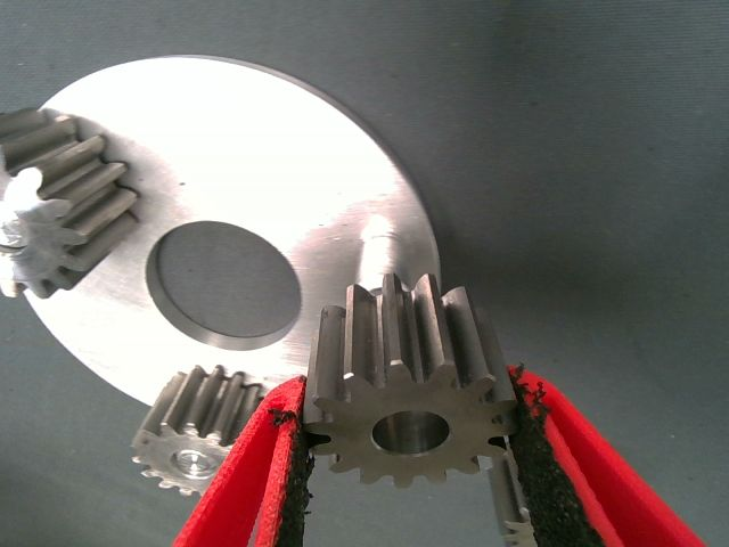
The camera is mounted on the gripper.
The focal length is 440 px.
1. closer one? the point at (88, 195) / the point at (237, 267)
The point at (88, 195)
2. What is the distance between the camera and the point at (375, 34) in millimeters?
108 millimeters
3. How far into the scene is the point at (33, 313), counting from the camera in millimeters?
160 millimeters
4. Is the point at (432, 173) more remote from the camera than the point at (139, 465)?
No
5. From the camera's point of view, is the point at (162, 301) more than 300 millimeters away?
No
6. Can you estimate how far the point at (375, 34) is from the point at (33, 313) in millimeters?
155 millimeters
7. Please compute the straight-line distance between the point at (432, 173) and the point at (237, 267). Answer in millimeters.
70 millimeters
